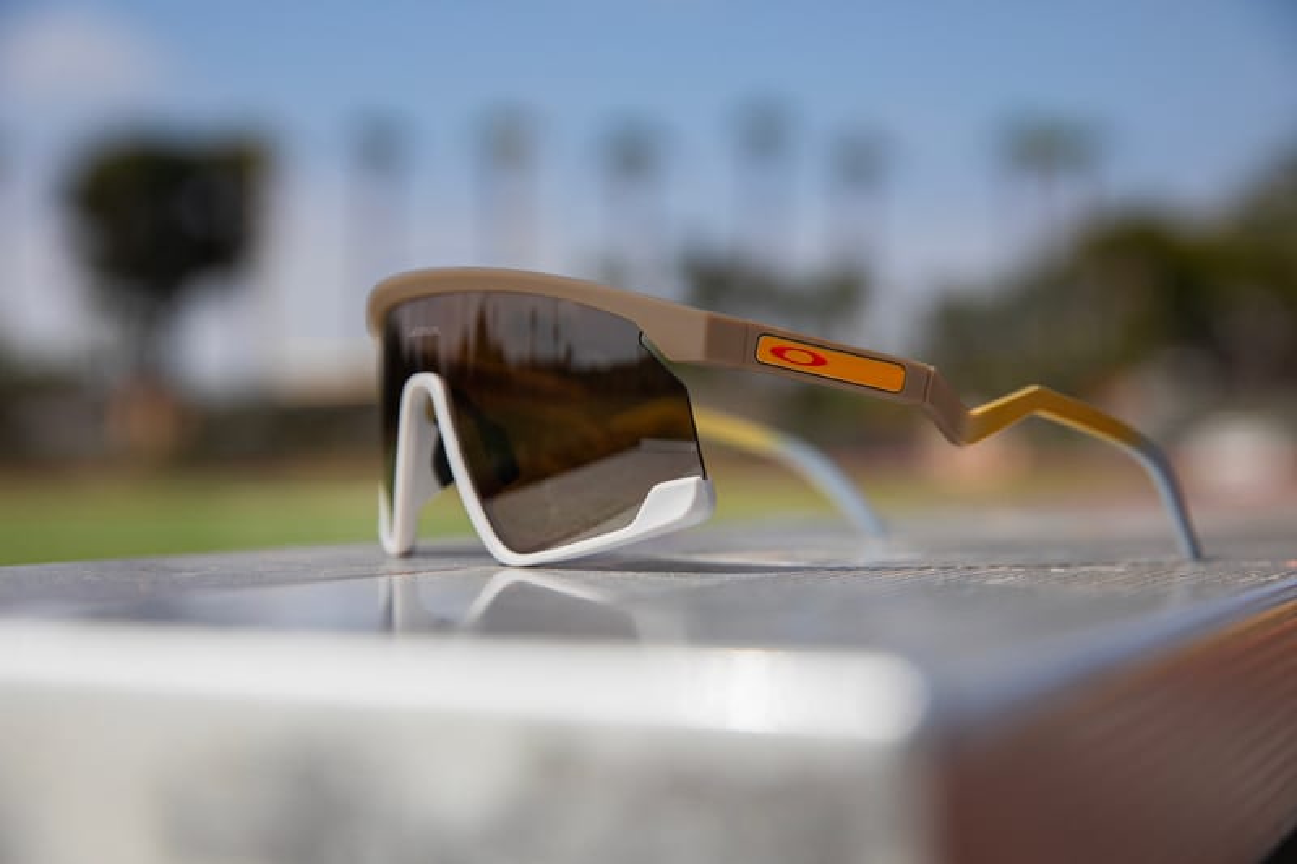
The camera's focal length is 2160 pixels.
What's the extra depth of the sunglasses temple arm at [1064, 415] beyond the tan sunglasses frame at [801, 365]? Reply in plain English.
The depth of the sunglasses temple arm at [1064, 415] exceeds that of the tan sunglasses frame at [801, 365] by 6.0 cm.
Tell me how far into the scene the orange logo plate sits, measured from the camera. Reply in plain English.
The camera sees the orange logo plate at a depth of 40.3 cm.
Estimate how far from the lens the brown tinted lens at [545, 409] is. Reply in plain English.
The estimated depth of the brown tinted lens at [545, 409] from the camera is 45.3 cm.
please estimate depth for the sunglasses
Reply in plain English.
The range from the camera to the sunglasses is 43.9 cm.
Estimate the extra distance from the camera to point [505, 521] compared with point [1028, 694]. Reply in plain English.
Taking point [1028, 694] as the reference, point [505, 521] is farther away by 17.6 cm.
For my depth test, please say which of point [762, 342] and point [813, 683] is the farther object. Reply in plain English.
When point [762, 342] and point [813, 683] are compared by camera distance, the farther is point [762, 342].
